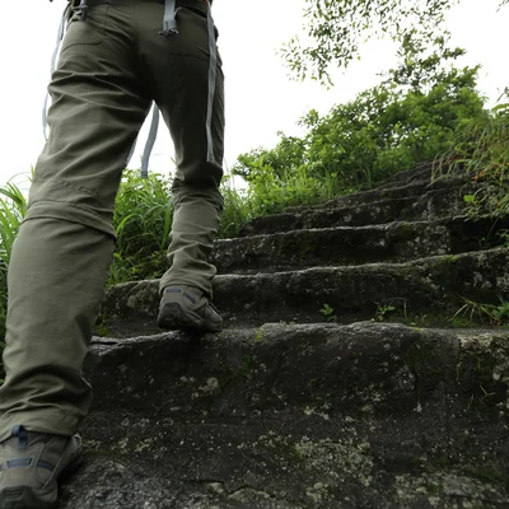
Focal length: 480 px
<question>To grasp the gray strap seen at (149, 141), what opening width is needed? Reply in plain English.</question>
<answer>The real width of the gray strap seen at (149, 141) is roughly 0.03 m.</answer>
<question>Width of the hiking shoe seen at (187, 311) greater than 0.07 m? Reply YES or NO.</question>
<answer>YES</answer>
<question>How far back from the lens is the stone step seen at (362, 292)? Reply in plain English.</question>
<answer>The stone step seen at (362, 292) appears at a camera distance of 1.77 m.</answer>
